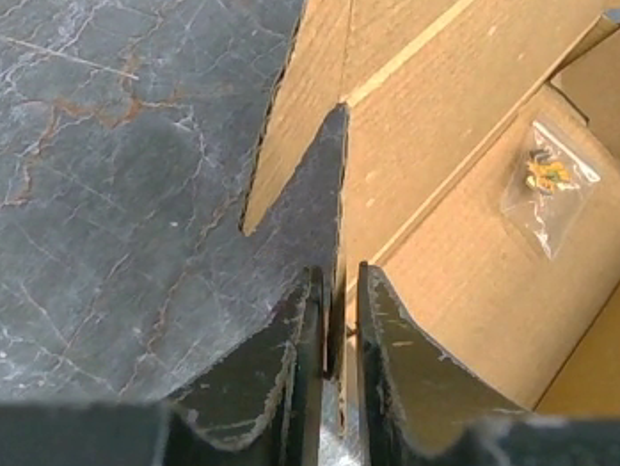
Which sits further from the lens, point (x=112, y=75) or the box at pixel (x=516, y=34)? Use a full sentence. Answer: Ranking the box at pixel (x=516, y=34) and point (x=112, y=75) by depth, the farther comes out as point (x=112, y=75).
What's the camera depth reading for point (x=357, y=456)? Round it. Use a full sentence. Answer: The estimated depth of point (x=357, y=456) from the camera is 25 centimetres.
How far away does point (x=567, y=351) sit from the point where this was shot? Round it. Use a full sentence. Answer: Along the camera's viewing axis, point (x=567, y=351) is 29 centimetres out.
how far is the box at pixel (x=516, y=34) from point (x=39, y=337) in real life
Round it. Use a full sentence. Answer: Between point (x=39, y=337) and the box at pixel (x=516, y=34), the distance is 18 centimetres.
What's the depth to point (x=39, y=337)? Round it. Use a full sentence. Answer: Measured from the camera, point (x=39, y=337) is 23 centimetres away.
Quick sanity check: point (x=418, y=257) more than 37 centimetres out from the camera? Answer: no
